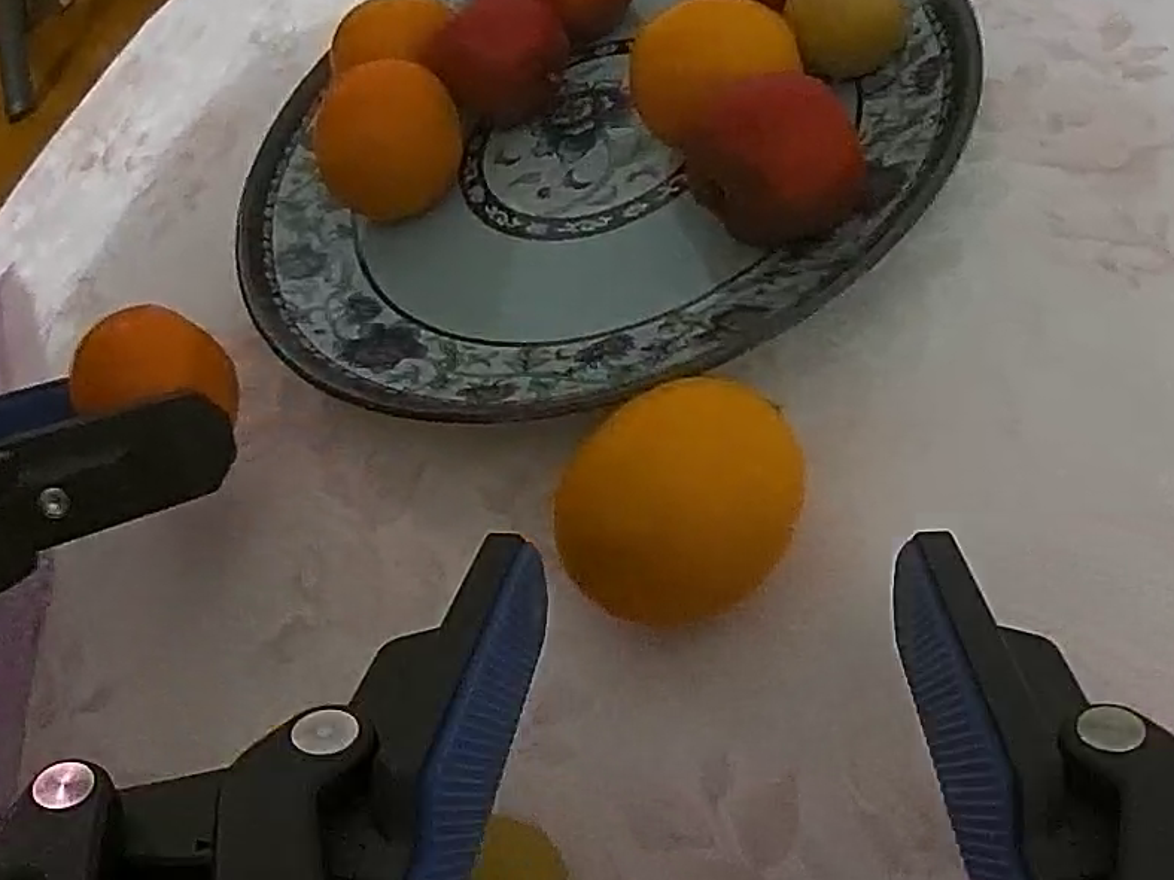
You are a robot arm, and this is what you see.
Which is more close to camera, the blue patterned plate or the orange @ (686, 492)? the orange
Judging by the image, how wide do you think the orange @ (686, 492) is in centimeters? 3.9cm
